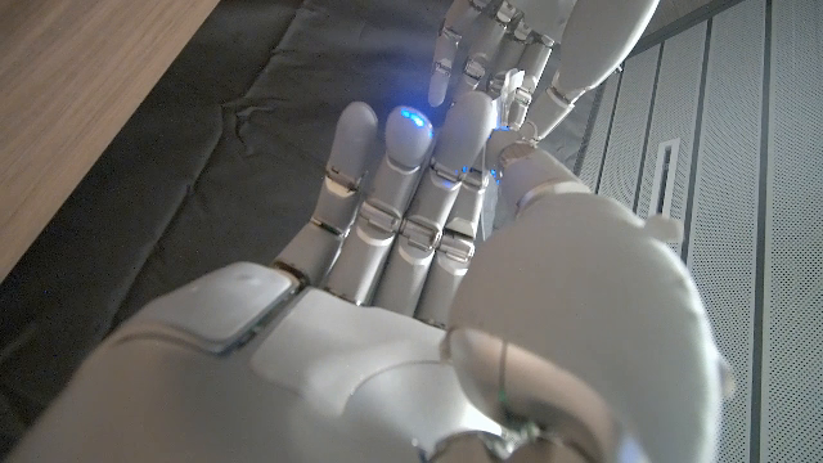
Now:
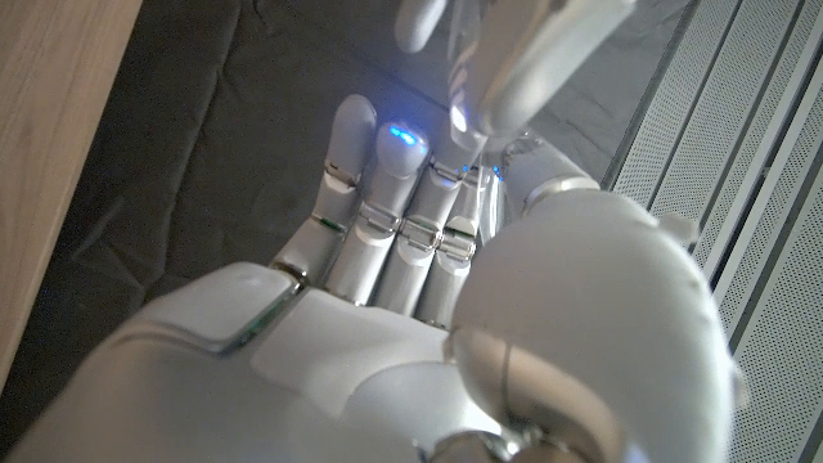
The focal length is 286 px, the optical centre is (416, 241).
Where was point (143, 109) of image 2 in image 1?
[92, 224]
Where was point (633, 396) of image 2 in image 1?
on the gripper
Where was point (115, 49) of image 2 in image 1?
[79, 168]
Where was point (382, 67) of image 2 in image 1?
hidden
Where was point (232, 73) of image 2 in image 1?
[204, 189]
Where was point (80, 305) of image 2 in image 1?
out of view
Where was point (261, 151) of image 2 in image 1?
[226, 264]
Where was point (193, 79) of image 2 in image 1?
[160, 194]
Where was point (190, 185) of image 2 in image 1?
[134, 305]
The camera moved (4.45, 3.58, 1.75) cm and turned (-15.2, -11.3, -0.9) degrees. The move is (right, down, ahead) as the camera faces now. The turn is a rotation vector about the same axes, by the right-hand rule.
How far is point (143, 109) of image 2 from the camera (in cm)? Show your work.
In image 1: (92, 224)
Lens distortion: small, but non-square pixels can throw off triangulation
Depth by eye ~ 36.9 cm
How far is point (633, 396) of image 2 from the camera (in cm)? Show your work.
In image 1: it moves with the camera, so can't triangulate
Depth by eye ~ 4.2 cm
